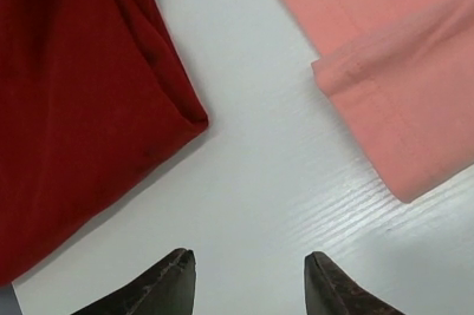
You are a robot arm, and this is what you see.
- fingers to the pink cloth @ <458, 30> how far
Report lengths in cm.
= 15.8
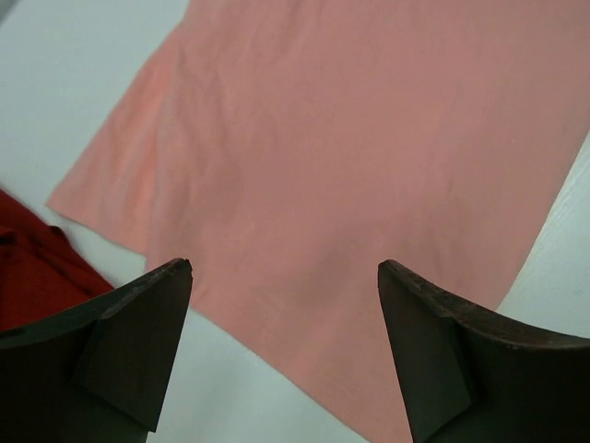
- fingers to the pink cloth @ <298, 143> how far
Report lengths in cm.
= 20.6
